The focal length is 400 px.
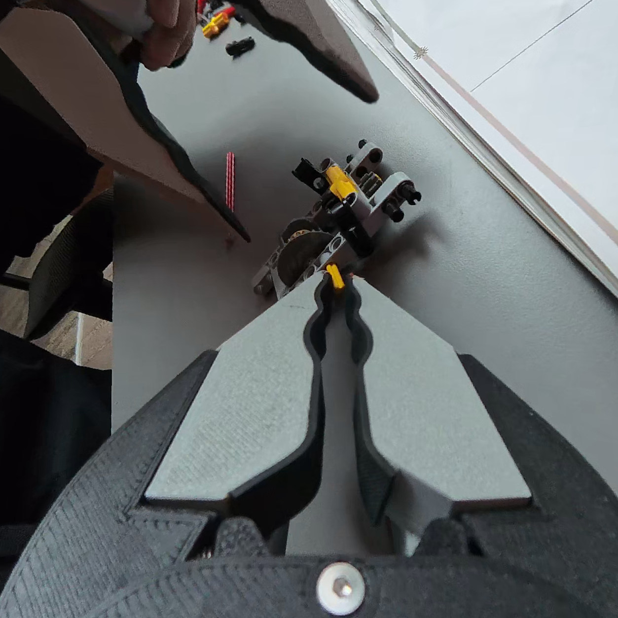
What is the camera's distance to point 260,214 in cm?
22.2

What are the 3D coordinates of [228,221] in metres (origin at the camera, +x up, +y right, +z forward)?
(0.034, -0.030, 0.159)

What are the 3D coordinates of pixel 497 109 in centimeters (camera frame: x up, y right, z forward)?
(6.6, 6.4, 12.9)

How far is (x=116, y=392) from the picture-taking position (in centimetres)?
27.5

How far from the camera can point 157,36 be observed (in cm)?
18.8

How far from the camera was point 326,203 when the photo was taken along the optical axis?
6.43 inches

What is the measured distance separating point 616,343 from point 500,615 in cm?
8.6

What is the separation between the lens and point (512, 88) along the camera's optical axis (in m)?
0.129

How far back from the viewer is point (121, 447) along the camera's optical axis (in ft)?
0.246

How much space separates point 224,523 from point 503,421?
0.177 ft

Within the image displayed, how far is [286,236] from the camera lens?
0.175 m

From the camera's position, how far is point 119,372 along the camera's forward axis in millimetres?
280

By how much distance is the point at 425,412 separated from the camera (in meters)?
0.078

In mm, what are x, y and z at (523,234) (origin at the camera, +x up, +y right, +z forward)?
(24, 70, 124)
